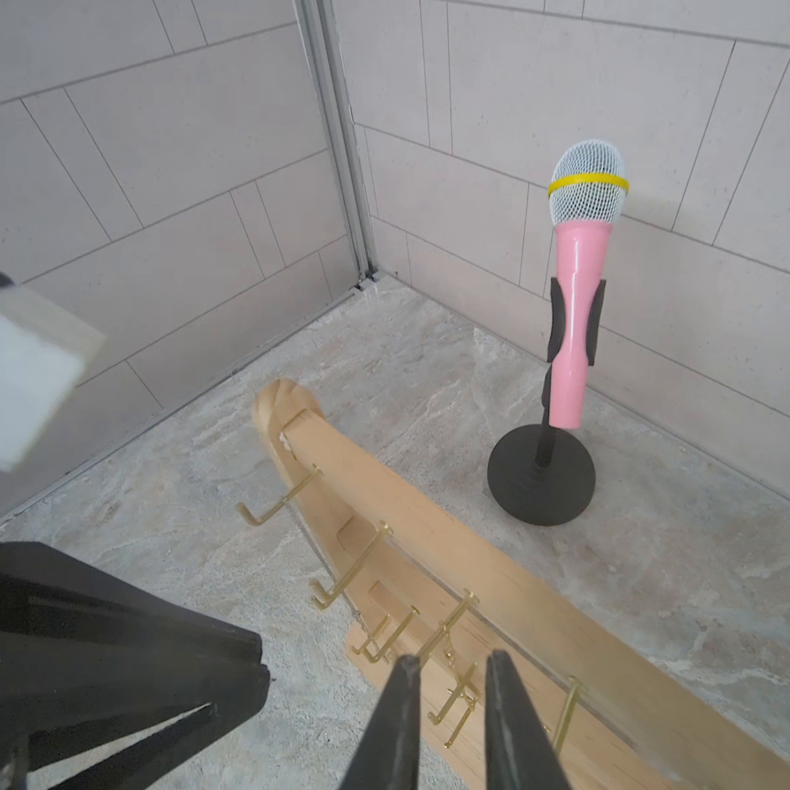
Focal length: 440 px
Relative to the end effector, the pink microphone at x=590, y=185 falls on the right.
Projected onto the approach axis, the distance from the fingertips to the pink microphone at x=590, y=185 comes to 0.249 m.
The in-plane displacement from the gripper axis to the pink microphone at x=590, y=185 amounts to 0.086 m right and 0.086 m up.
